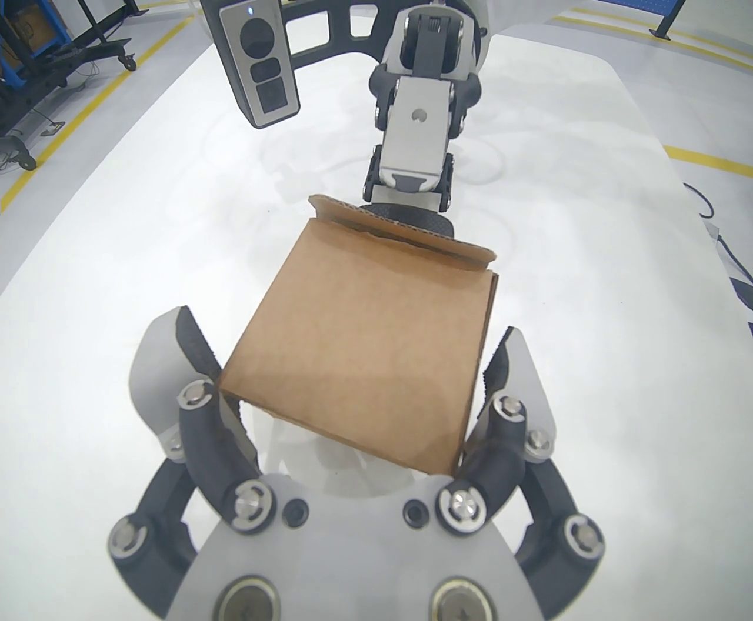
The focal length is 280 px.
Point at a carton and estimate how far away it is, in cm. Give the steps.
Location: (377, 305)
Edge pixels: (263, 298), (478, 368)
Apparent span = sqrt((478 - 263)^2 + (368 - 298)^2) = 226 px
Physical span: about 8.2 cm
Depth = focal length * physical span / apparent span = 280 * 8.2 / 226 = 10.2 cm
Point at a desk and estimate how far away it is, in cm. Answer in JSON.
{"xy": [587, 293], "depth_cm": 20.4}
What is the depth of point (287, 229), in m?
0.225
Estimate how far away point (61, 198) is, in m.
1.147
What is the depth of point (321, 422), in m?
0.087
